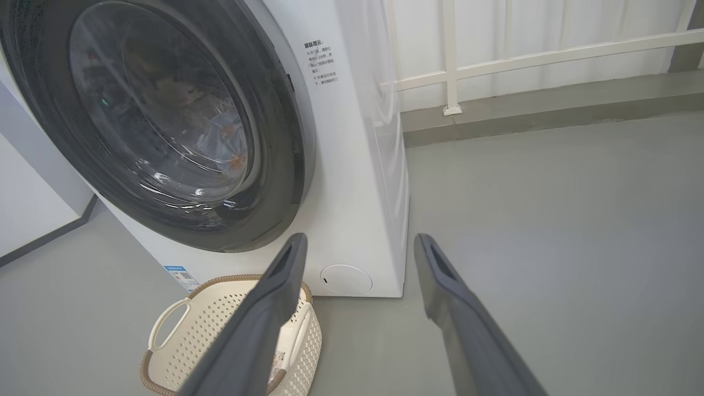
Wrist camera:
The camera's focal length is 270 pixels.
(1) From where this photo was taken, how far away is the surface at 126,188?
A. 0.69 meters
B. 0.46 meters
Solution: B.
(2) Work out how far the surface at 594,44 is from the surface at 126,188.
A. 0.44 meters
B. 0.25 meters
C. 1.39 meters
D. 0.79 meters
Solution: C.
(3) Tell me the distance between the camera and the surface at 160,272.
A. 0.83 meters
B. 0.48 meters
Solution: A.
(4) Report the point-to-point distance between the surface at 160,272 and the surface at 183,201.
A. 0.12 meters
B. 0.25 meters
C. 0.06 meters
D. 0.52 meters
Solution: D.
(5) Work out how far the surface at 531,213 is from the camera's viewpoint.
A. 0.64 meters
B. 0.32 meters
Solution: A.
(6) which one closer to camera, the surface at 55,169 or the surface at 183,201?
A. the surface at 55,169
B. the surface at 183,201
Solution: B.
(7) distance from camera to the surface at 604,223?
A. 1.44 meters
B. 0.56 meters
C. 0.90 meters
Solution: B.
